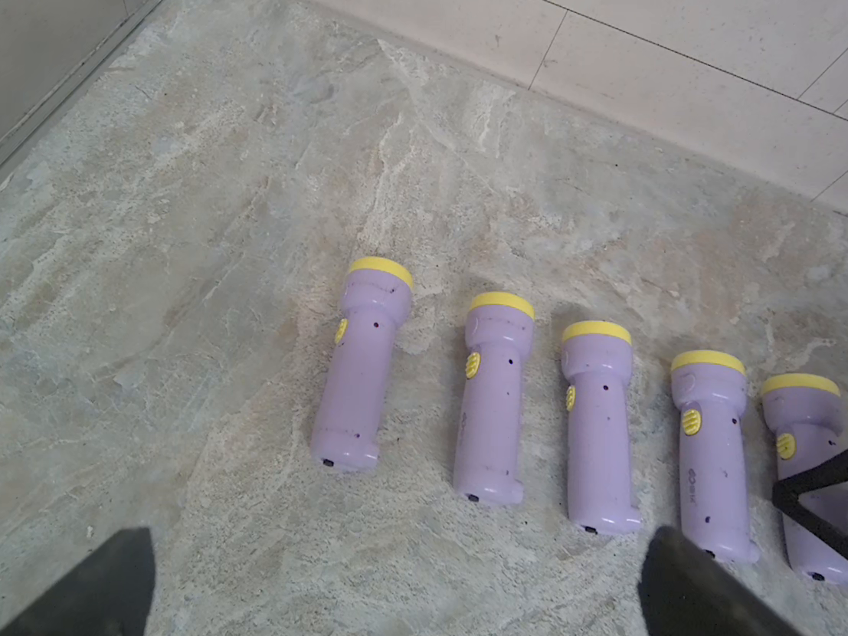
Q1. Does reaching the purple flashlight at (378, 280) mean moving the hand left or right?
A1. left

Q2. How much reach is still needed along the approach axis to get level with the purple flashlight at (378, 280)? [m]
A2. 0.218

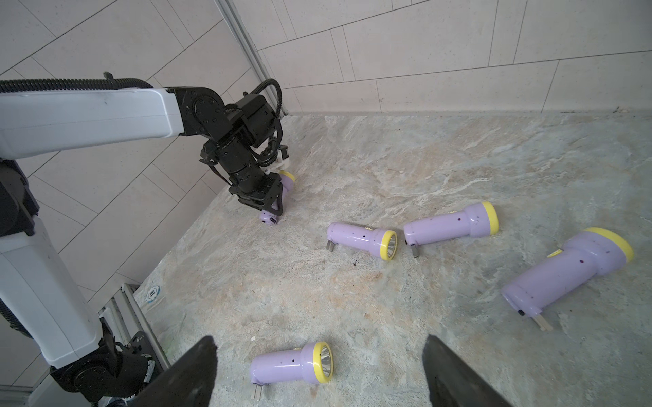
Q3. Does reaching the lavender flashlight at (306, 363) mean moving the hand left or right?
A3. left

Q4. How much reach is still needed along the approach axis to get level with the purple flashlight at (374, 240)? [m]
A4. 0.249

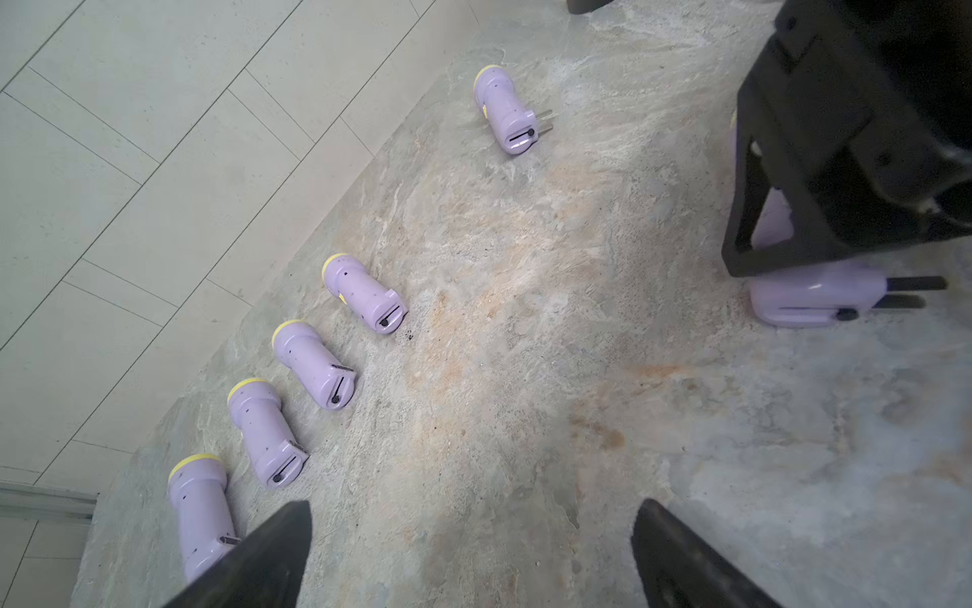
Q5. Does reaching the smooth lilac plastic flashlight at (278, 457) mean moving the hand left or right?
A5. left

Q6. How much reach is still needed along the approach axis to get level with the smooth lilac plastic flashlight at (278, 457)? [m]
A6. 0.139

